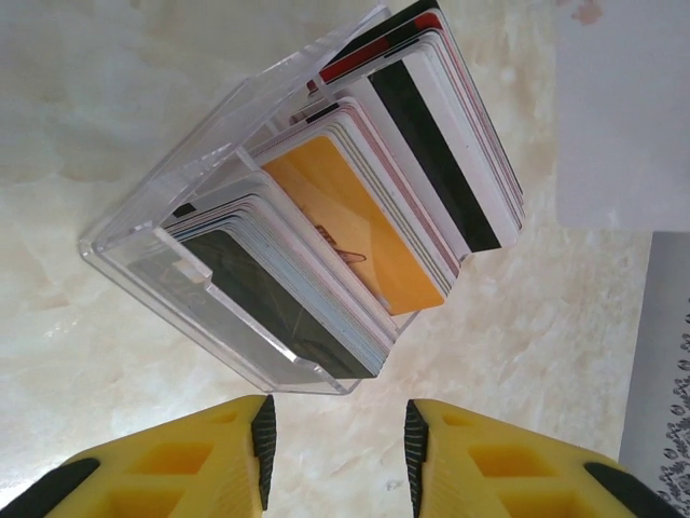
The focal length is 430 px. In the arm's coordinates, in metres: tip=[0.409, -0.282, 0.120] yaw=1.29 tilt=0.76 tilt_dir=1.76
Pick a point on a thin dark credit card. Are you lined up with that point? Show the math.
Thin dark credit card: pixel (240, 277)
Where the gripper would land, going straight down: (179, 322)
Error right in the picture ≈ 0.004 m
Error up in the picture ≈ 0.023 m
Picture right, in the arm's axes = (cos(yaw), sin(yaw)) = (cos(1.29), sin(1.29)) = (0.277, 0.961)
Picture up, in the arm's axes = (-sin(yaw), cos(yaw)) = (-0.961, 0.277)
Move = error right × picture right + error up × picture up = 0.004 × (0.277, 0.961) + 0.023 × (-0.961, 0.277) = (-0.021, 0.010) m
Goal = tip + move = (0.409, -0.282) + (-0.021, 0.010) = (0.388, -0.272) m
Length of the move = √((-0.021)² + 0.010²) = 0.023 m
Lined up (within 0.02 m)? 0.023 ≥ 0.02, so no
